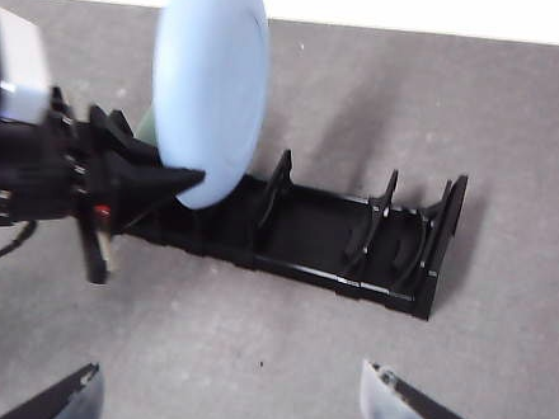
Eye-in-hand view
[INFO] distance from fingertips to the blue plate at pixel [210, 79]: 35.2 centimetres
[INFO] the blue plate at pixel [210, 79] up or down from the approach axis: up
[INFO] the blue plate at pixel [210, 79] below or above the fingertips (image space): above
